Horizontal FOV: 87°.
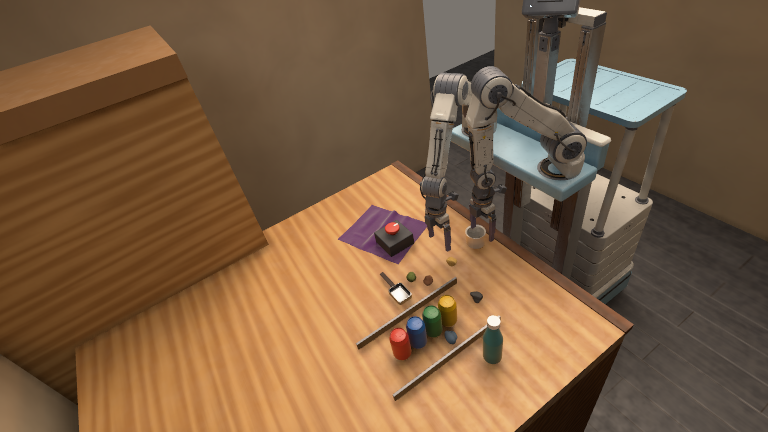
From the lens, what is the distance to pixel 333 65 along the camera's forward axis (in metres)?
2.428

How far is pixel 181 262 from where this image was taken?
1.510 meters

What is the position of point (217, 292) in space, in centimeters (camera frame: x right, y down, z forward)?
(-62.7, 28.8, 153.6)

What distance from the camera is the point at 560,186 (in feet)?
4.139

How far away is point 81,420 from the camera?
4.043ft

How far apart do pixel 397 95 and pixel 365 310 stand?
1834 mm

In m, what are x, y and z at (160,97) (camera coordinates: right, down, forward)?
(-0.661, -0.350, 1.206)

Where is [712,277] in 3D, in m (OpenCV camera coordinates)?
(1.739, 0.326, 2.158)

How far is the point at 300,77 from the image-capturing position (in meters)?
2.352

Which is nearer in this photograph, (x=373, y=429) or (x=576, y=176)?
(x=373, y=429)

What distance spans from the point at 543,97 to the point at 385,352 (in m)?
0.980

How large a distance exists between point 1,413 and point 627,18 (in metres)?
3.241

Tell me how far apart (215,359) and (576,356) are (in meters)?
1.101

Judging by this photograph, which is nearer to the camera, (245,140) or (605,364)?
(605,364)

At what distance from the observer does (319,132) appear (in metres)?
2.601

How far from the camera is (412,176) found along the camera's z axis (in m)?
1.880

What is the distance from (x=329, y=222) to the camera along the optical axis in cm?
173.7

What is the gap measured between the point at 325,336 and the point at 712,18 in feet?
7.750

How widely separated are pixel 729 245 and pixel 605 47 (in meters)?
1.356

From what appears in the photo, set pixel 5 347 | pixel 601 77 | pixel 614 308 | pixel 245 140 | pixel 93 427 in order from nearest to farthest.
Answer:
pixel 93 427 < pixel 5 347 < pixel 601 77 < pixel 614 308 < pixel 245 140

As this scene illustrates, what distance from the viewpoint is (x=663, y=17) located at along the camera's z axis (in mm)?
2180

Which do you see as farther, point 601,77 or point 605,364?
point 601,77

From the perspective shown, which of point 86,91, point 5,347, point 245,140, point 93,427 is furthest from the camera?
point 245,140
